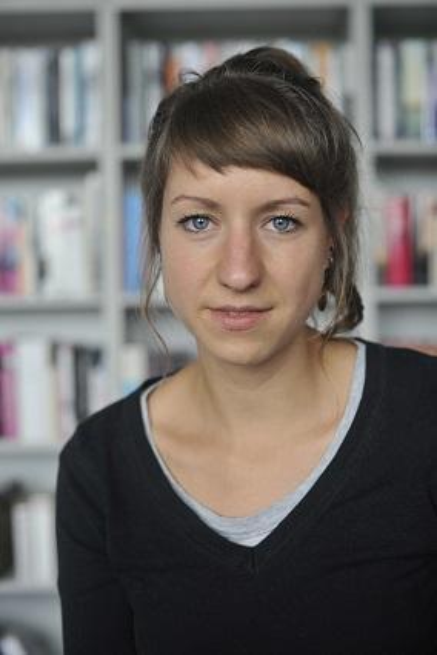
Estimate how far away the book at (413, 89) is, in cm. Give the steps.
Endpoints: (413, 39), (412, 139)
Actual size ≈ 22.5 cm
Size in the image = √((413 − 412)² + (139 − 39)²) = 100 px
Focal length ≈ 910 px
Distance from the camera = focal length × actual size ÷ size in the image = 910 × 22.5 ÷ 100 = 204.8 cm
